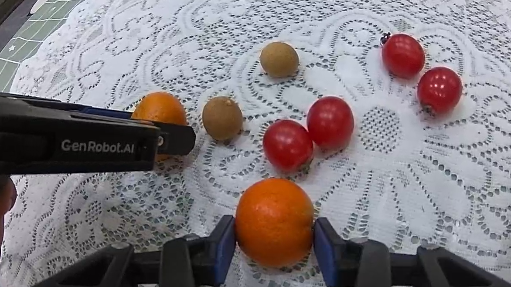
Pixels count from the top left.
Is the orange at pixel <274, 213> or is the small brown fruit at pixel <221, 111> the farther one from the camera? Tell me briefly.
That would be the small brown fruit.
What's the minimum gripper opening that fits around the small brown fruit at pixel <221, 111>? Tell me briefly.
2.7 cm or so.
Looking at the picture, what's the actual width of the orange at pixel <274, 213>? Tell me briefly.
Close to 3.3 cm.
